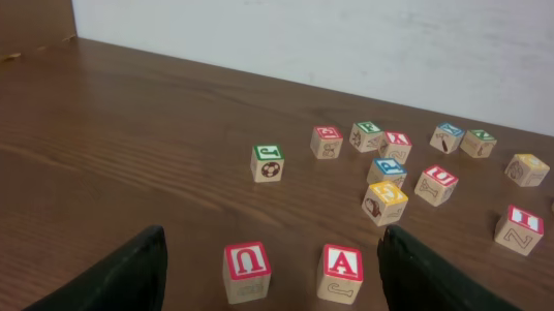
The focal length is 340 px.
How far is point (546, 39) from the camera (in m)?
0.507
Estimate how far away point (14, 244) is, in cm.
27.1
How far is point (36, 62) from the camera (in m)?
0.573
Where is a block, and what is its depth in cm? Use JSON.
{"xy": [341, 260], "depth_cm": 26.2}
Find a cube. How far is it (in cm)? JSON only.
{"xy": [520, 226], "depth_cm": 32.2}
